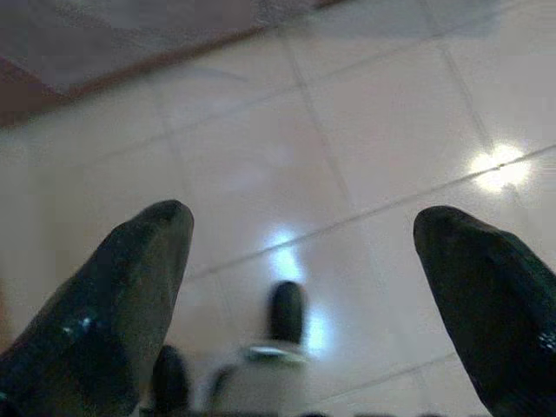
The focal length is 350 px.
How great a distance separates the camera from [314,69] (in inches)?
28.81

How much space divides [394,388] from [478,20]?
2.520ft

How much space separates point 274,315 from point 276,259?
0.341ft

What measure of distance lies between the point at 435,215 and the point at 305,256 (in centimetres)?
57.8

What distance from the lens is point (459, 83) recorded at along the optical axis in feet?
2.323

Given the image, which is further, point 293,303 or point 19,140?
point 19,140

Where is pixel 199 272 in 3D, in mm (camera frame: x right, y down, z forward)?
(-150, 133, 676)

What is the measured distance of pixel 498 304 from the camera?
0.067m

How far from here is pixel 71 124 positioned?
0.828 meters

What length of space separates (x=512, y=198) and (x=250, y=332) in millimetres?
558

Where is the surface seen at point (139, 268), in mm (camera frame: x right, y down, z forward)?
(-26, 12, 66)

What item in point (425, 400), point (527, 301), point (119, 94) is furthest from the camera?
point (119, 94)

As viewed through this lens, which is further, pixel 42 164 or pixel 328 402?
pixel 42 164

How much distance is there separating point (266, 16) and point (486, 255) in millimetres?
727

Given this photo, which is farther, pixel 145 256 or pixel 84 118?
pixel 84 118

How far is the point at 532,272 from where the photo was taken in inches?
2.52

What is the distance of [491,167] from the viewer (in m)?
0.669

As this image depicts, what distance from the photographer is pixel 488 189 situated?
66.3cm

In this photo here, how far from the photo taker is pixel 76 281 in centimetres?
6.2

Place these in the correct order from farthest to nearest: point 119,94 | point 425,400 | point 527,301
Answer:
1. point 119,94
2. point 425,400
3. point 527,301

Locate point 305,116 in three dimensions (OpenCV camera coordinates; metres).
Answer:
(0.058, -0.178, 0.714)

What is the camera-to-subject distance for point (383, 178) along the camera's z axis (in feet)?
2.227

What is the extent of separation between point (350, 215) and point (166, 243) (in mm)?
615
